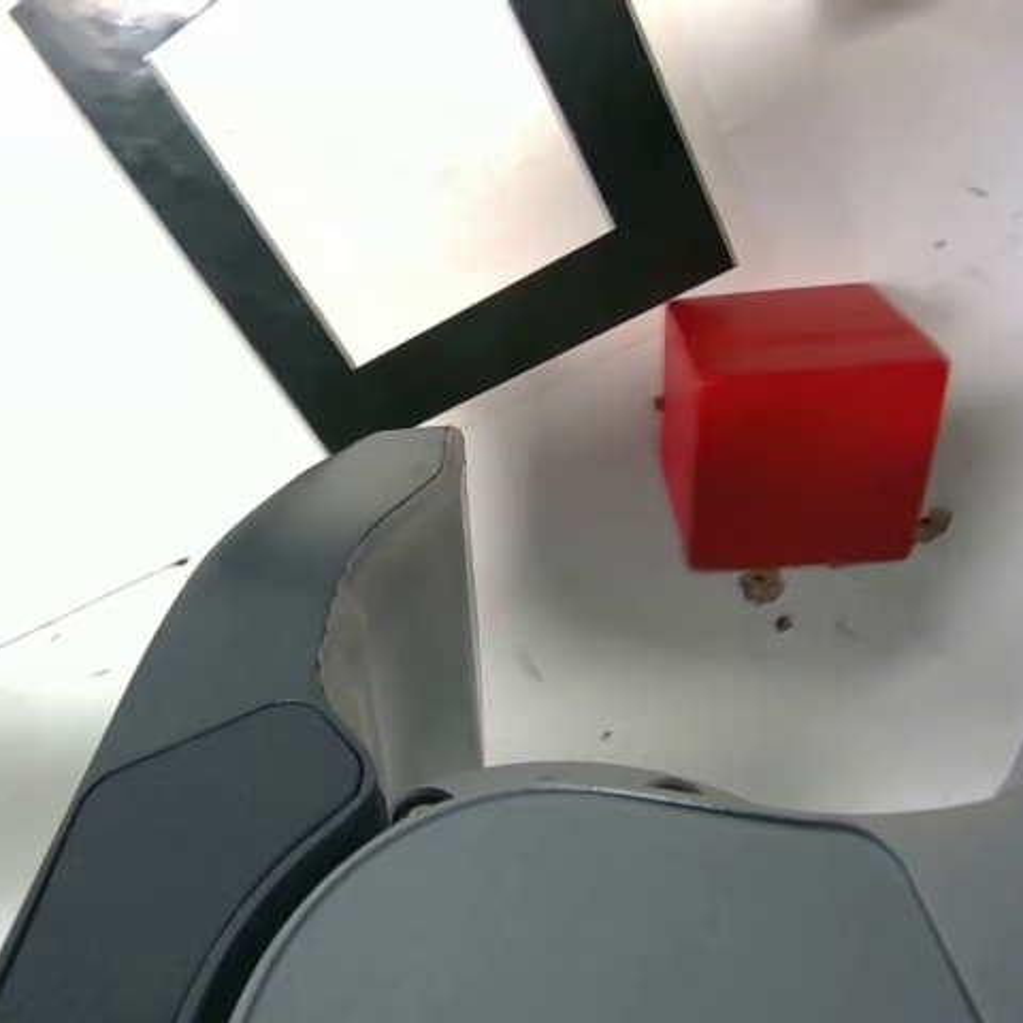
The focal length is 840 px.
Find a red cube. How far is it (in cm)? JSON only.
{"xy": [802, 423], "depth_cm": 13.4}
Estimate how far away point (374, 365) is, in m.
0.181
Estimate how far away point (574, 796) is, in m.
0.061
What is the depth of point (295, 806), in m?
0.066
